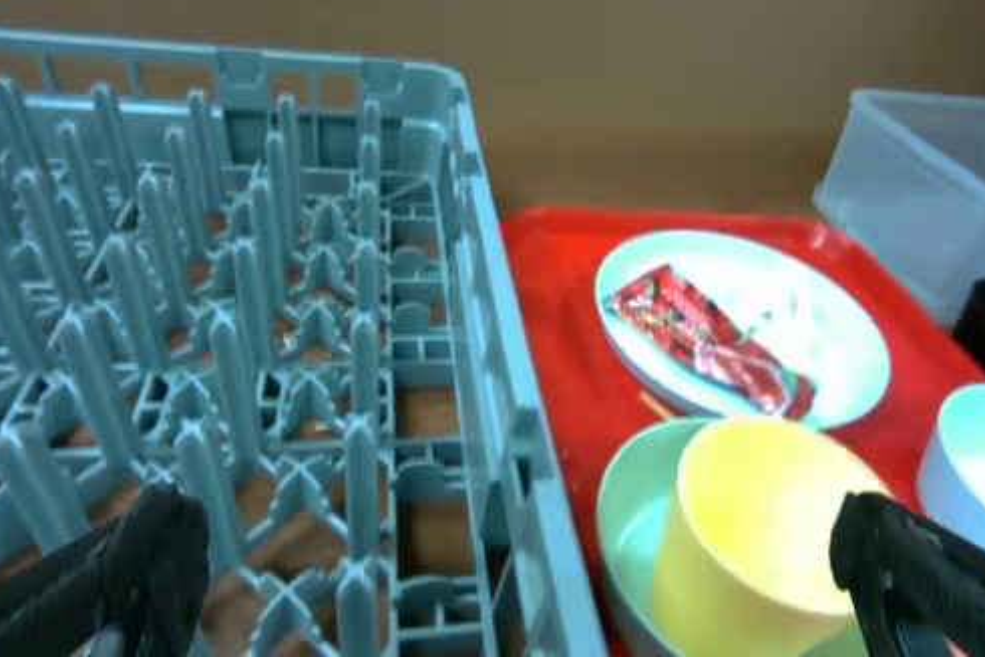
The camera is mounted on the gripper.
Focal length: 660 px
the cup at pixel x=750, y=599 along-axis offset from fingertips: 7 cm
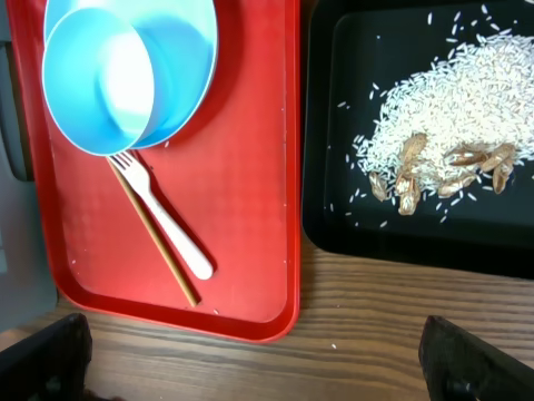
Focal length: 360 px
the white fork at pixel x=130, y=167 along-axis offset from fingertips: 27 cm
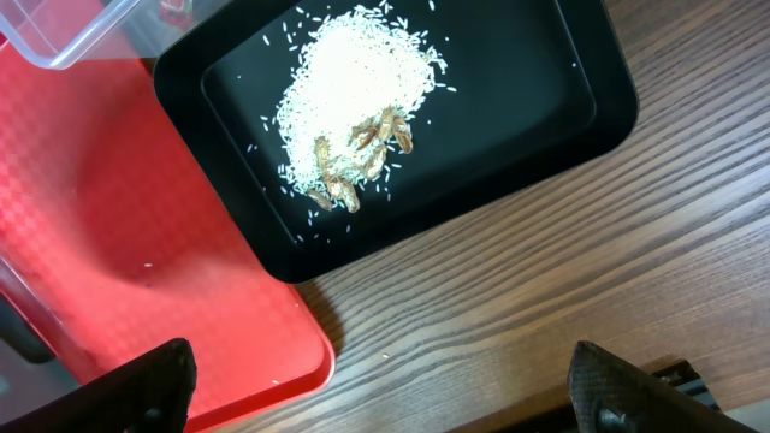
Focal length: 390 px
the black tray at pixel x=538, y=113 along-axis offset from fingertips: 20 cm
